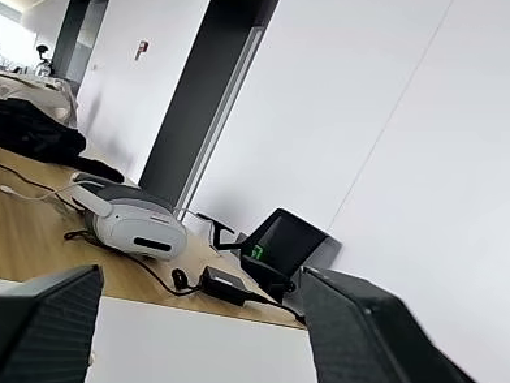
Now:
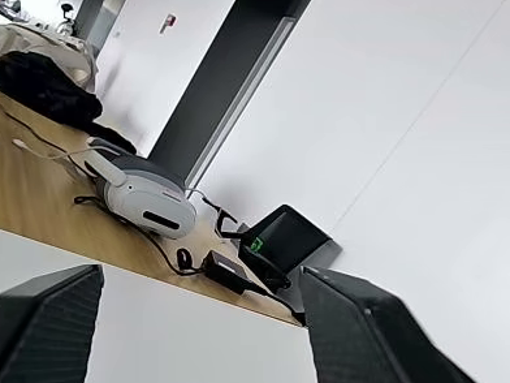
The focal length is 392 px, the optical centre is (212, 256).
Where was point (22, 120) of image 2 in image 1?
[7, 165]
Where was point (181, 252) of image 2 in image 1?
[176, 272]
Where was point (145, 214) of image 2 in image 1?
[135, 240]
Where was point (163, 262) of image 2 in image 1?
[158, 285]
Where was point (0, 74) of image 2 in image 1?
out of view
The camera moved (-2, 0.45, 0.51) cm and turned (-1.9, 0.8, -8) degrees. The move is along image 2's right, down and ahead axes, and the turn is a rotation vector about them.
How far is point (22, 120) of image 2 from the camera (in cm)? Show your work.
Same point in image 1: (7, 165)
Lens distortion: small
With the camera's turn undone = (7, 165) rotated by (1.9, -0.8, 8) degrees = (14, 122)
Shift in x = 14 - 22 = -8 px, too small to triangulate
Depth: about 88.5 cm
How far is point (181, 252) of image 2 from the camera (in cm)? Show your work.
Same point in image 1: (176, 272)
Lens distortion: small
With the camera's turn undone = (176, 272) rotated by (1.9, -0.8, 8) degrees = (170, 253)
Shift in x = 170 - 181 = -11 px
Pixels from centre = 170 - 212 = -42 px
Depth = (focal length * move right - pixels from centre * move ahead) / shift = (392 * (-2) - (-42) * 0.51) / (-11) = (-784 - (-21.42)) / (-11) = -762.58 / (-11) = 69.3 cm
